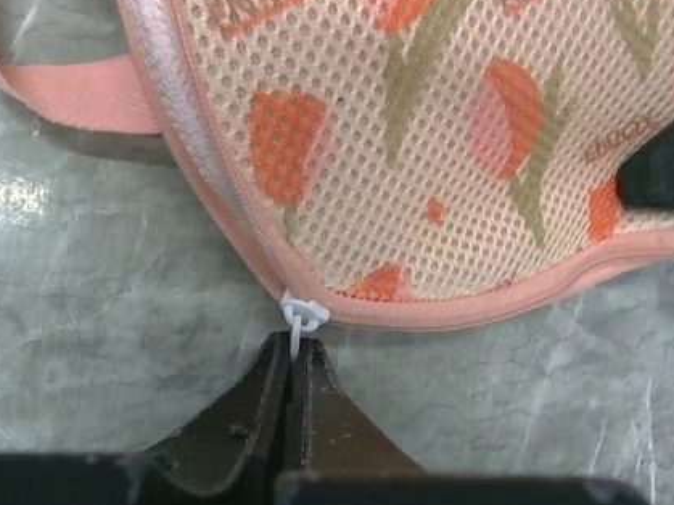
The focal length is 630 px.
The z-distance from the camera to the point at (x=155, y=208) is 156 mm.
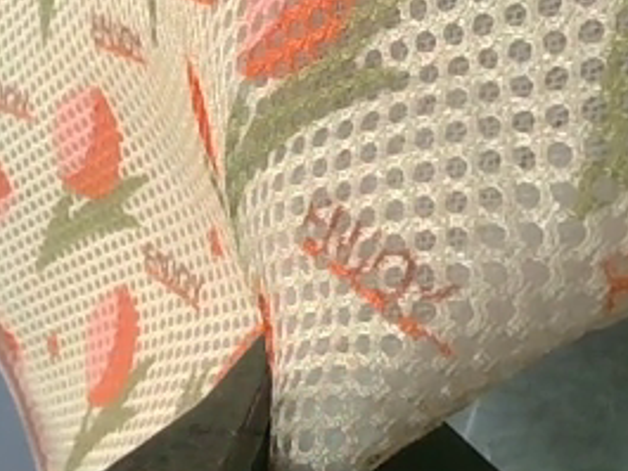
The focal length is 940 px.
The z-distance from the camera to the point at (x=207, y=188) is 160 mm.
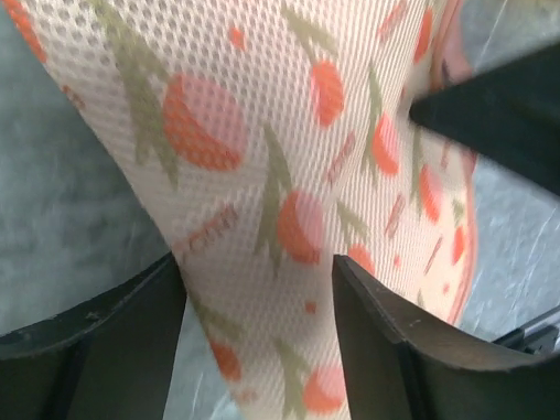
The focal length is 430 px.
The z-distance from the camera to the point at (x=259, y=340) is 159 mm.
